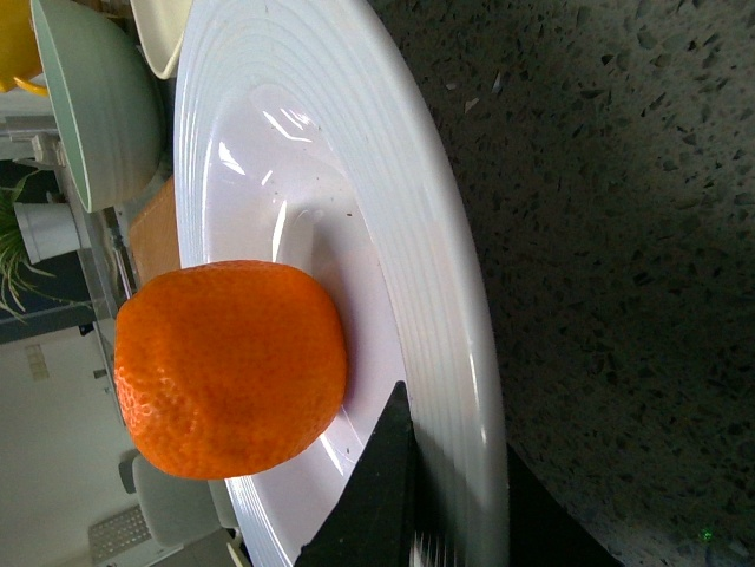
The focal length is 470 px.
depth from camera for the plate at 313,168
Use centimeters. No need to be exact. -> 14 centimeters
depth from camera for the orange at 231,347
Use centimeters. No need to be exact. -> 12 centimeters
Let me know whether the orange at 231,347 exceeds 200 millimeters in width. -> no
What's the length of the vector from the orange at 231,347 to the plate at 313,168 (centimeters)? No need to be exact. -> 6 centimeters
